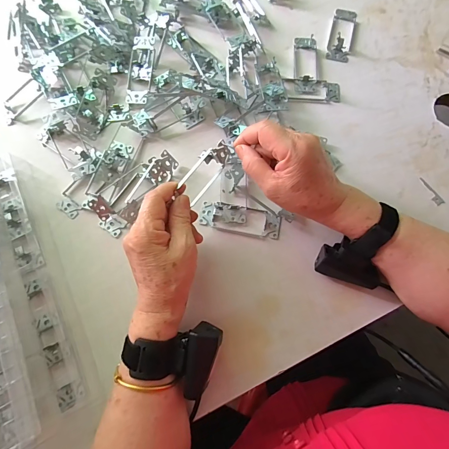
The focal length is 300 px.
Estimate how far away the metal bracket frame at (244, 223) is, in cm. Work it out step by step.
Endpoints: (199, 213), (280, 227)
Real size ≈ 10.8 cm
Size in the image = √((280 - 199)² + (227 - 213)²) = 82 px
Distance = focal length · real size / size in the image = 300 · 10.8 / 82 = 39.5 cm
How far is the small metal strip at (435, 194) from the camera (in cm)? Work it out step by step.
Endpoints: (419, 178), (442, 204)
Real size ≈ 4.8 cm
Size in the image = √((442 - 419)² + (204 - 178)²) = 35 px
Distance = focal length · real size / size in the image = 300 · 4.8 / 35 = 41.1 cm
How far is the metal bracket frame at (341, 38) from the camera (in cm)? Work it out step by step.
Endpoints: (347, 9), (336, 61)
Real size ≈ 8.5 cm
Size in the image = √((347 - 336)² + (61 - 9)²) = 53 px
Distance = focal length · real size / size in the image = 300 · 8.5 / 53 = 48.1 cm
